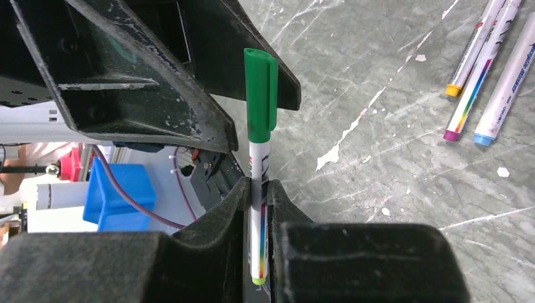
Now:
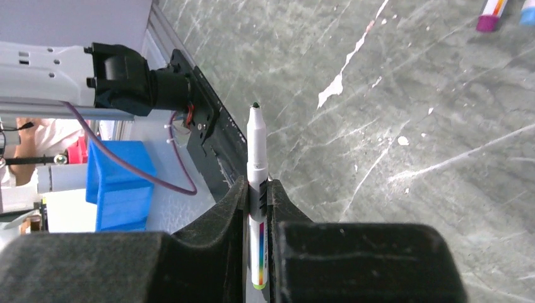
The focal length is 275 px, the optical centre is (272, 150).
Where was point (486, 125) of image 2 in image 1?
[448, 211]
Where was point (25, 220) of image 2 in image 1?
[3, 225]
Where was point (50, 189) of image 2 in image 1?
[49, 207]
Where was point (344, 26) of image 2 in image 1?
[342, 107]
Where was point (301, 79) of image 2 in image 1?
[303, 142]
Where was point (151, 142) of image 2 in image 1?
[153, 168]
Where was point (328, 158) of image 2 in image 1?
[323, 214]
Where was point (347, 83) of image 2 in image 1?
[342, 155]
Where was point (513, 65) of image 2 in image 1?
[468, 169]
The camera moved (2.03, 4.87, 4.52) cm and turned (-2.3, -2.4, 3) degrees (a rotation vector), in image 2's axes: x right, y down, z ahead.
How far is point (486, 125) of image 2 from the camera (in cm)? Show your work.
In image 1: (448, 211)
Lens distortion: small
Without the rotation = (448, 211) rotated by (2.3, 2.4, -3) degrees = (466, 191)
Parallax in y = 191 - 125 = 66 px
Pixels from centre = 191 - 150 = 41 px
Depth = (focal length * move down - pixels from centre * move ahead) / parallax = (275 * 4.87 - 41 * 4.52) / 66 = (1339.25 - 185.32) / 66 = 1153.93 / 66 = 17.5 cm
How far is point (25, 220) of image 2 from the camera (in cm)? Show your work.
In image 1: (3, 225)
Lens distortion: small
Without the rotation = (3, 225) rotated by (2.3, 2.4, -3) degrees = (31, 224)
Parallax in x = 31 - 25 = 6 px, too small to triangulate
Depth ~ 255.6 cm
